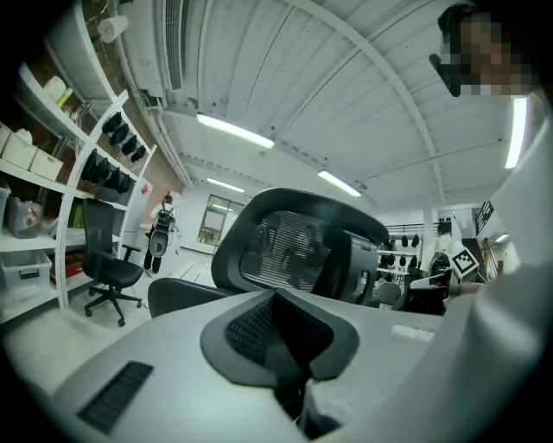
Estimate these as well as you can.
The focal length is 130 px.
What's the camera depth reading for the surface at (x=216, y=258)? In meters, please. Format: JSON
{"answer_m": 0.19}
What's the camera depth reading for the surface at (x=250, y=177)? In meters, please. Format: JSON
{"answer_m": 4.08}
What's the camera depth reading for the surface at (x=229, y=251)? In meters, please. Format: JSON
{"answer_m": 0.18}
